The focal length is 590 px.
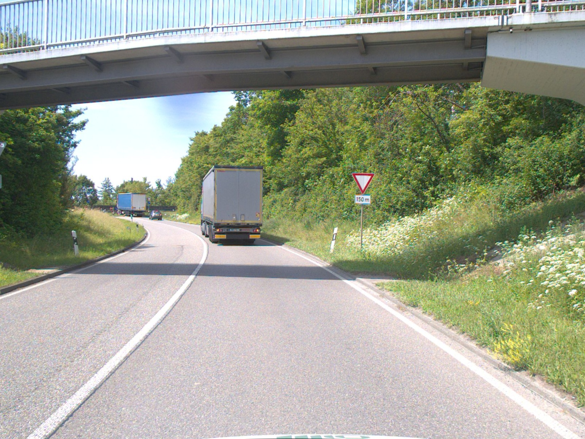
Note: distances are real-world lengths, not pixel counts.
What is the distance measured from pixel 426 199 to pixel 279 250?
7112mm

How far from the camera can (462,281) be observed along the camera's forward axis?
12.8m

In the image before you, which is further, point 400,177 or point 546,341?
point 400,177

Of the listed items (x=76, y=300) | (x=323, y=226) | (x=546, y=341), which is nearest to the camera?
(x=546, y=341)

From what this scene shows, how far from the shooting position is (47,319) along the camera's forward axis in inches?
359

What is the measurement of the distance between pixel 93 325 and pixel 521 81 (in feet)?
35.0

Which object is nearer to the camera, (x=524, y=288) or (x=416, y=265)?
(x=524, y=288)

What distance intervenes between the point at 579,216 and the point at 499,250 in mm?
1938

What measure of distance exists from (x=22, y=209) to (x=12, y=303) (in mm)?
14835

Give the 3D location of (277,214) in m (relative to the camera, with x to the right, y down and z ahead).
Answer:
(-1.38, -0.44, 53.64)

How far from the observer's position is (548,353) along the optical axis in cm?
614

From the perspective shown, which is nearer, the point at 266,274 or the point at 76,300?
the point at 76,300

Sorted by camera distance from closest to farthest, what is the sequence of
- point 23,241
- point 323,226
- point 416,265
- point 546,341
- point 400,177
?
point 546,341
point 416,265
point 23,241
point 400,177
point 323,226

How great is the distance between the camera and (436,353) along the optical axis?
6.68 m

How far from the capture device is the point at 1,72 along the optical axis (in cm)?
1555

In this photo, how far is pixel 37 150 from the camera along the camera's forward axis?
2393cm

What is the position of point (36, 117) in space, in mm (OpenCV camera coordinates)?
(-10331, -3920, 23766)

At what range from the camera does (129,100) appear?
1712 cm

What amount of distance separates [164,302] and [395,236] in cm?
1049

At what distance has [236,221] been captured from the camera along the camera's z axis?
3010cm

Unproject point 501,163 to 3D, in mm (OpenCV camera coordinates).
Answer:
(7103, -1818, 20105)

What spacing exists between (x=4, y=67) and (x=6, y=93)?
1011mm

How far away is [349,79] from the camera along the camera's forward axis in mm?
15351
